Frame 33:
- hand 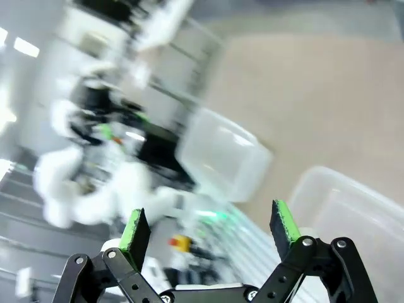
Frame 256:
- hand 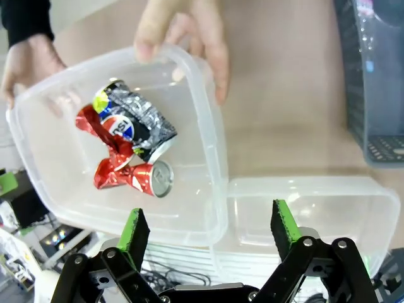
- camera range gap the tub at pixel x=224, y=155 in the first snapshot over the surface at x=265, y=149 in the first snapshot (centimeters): 16
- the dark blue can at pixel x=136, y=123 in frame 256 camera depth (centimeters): 26
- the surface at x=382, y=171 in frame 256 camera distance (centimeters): 34
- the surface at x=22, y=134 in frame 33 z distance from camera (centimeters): 398
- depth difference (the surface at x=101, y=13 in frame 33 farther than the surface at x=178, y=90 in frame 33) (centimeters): 51
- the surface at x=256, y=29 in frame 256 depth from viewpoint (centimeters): 34
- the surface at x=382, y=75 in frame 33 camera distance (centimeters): 41
